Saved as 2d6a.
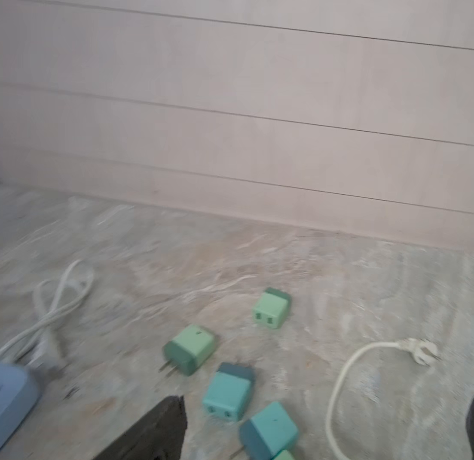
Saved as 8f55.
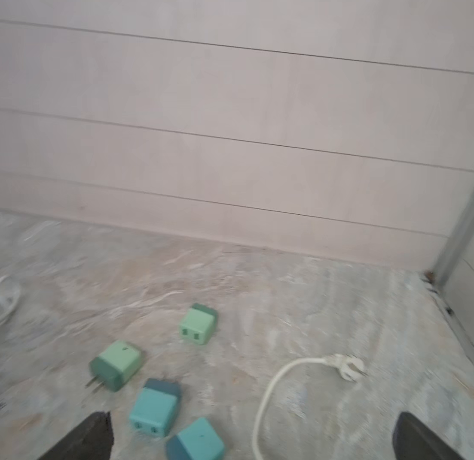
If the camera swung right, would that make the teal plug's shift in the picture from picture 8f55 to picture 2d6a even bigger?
No

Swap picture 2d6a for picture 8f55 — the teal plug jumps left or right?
Left

